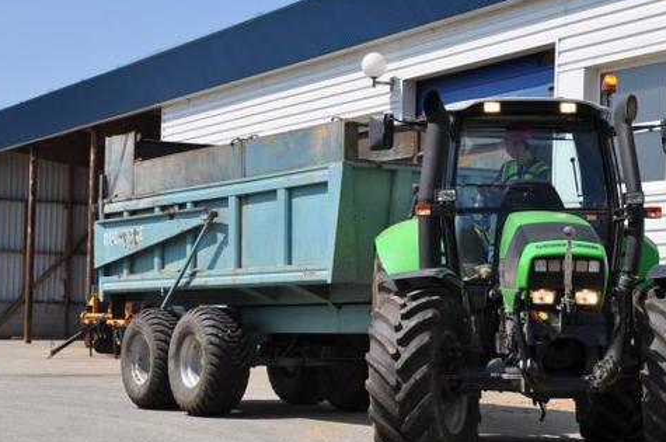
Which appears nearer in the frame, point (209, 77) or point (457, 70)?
point (457, 70)

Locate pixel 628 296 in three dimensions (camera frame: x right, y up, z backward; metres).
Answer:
(2.01, -0.51, -7.89)

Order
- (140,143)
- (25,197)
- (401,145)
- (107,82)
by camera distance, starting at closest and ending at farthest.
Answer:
(401,145) < (140,143) < (107,82) < (25,197)

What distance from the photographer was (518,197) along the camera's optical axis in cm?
829

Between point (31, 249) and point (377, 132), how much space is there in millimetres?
28384

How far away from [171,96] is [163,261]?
13.2m

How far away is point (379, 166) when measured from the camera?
10.8 metres

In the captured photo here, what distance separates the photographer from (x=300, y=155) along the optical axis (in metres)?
11.3

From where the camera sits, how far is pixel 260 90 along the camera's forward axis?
2304 cm

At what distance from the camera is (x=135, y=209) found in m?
13.8

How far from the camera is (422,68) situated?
18.8m

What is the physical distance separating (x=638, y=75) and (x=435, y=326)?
8.92m

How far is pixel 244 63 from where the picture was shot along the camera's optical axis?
76.1 ft

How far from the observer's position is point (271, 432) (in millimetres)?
10789

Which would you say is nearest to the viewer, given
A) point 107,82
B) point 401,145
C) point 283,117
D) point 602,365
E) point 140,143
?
point 602,365

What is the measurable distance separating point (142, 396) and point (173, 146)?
3.23 metres

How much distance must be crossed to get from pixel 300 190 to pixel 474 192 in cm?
308

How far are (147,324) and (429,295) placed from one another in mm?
5992

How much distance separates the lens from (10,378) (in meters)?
18.8

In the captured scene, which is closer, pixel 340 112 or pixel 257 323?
pixel 257 323

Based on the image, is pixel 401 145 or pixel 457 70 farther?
pixel 457 70

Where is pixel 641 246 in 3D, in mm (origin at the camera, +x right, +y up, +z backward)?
(2160, -175, -8146)

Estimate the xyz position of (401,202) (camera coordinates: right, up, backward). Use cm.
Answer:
(64, 17, -1095)
